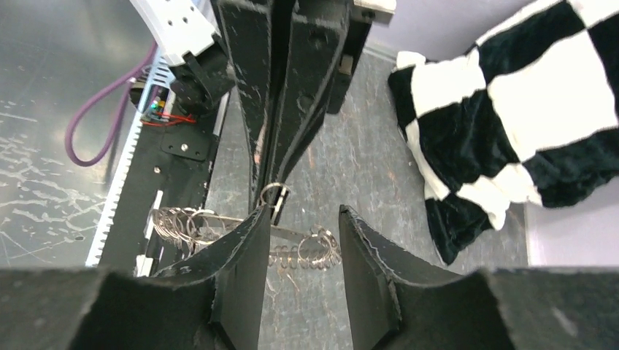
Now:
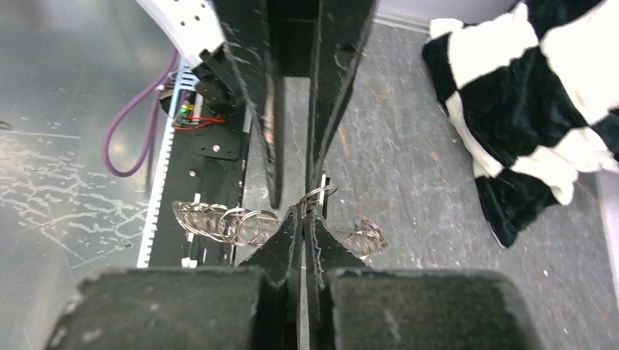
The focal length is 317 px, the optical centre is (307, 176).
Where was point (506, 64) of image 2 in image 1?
[459, 101]
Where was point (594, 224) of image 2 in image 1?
[520, 249]
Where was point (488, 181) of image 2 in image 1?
[436, 203]
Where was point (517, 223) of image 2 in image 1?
[457, 243]
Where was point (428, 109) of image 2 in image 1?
[389, 132]
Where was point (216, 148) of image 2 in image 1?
[184, 147]
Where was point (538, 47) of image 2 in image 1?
[485, 90]
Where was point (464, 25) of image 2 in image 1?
[426, 61]
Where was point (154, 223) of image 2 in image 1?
[110, 217]
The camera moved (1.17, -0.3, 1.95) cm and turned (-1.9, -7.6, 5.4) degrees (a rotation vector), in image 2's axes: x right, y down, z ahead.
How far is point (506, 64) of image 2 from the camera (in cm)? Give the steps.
Same point in image 1: (459, 101)
Lens distortion: small
Corrected for the turn = (459, 101) rotated by (1.9, 7.6, -5.4) degrees = (507, 66)
Parallax in y = 66 - 64 = 2 px, too small to triangulate
Depth by eye ~ 47.6 cm
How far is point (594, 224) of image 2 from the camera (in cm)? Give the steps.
Same point in image 1: (520, 249)
Lens distortion: small
Corrected for the turn = (520, 249) rotated by (1.9, 7.6, -5.4) degrees = (592, 221)
Parallax in y = 221 - 224 = -3 px, too small to triangulate
Depth by eye ~ 61.1 cm
